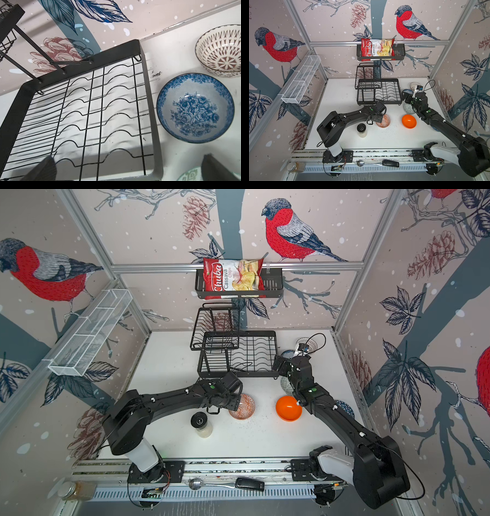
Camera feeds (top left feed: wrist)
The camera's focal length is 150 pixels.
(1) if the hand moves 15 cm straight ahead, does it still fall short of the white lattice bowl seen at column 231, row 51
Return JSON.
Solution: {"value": true}
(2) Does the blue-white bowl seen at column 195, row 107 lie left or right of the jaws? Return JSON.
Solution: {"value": "right"}
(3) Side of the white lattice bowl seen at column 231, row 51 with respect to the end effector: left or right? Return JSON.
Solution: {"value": "right"}
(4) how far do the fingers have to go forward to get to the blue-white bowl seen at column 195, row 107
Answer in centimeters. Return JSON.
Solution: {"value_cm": 16.7}
